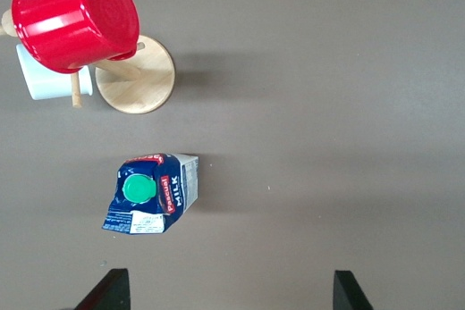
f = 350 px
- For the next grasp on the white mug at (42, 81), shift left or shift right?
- left
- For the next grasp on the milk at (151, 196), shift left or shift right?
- left
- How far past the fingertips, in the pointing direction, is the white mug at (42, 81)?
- approx. 24.5 centimetres
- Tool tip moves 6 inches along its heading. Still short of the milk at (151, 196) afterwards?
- yes
